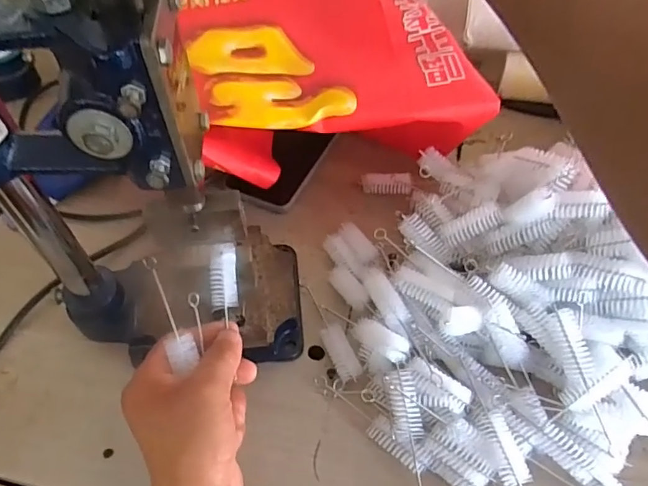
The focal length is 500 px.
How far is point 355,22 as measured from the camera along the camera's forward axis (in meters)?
0.500

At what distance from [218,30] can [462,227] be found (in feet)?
0.955

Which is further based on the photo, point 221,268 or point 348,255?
point 348,255

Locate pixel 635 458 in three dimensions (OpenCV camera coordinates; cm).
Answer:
(24.1, 16.8, 37.7)

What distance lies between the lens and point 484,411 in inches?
14.45

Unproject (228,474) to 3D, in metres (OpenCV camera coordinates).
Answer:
(-0.058, 0.140, 0.280)

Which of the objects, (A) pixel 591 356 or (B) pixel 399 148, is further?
(B) pixel 399 148

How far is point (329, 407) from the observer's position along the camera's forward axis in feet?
1.276

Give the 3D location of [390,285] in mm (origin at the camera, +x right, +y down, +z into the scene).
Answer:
(53, 36, 404)

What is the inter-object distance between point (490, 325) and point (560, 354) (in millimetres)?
55

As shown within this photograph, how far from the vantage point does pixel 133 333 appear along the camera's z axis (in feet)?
1.341

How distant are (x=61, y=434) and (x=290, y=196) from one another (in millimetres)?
306

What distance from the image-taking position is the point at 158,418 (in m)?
0.284

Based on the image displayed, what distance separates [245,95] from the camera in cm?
43.6

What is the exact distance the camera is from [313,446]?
14.68 inches

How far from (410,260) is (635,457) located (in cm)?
23.1

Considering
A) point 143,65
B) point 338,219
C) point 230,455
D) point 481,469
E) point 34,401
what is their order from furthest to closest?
1. point 338,219
2. point 34,401
3. point 481,469
4. point 230,455
5. point 143,65

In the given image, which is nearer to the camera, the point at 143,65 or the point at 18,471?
the point at 143,65

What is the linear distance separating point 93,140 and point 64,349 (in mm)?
263

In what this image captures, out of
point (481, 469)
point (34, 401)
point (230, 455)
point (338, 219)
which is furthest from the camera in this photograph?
point (338, 219)

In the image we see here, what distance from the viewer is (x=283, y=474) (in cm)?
36.0

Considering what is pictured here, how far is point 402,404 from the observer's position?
1.184ft

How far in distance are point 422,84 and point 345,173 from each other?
12.2 cm
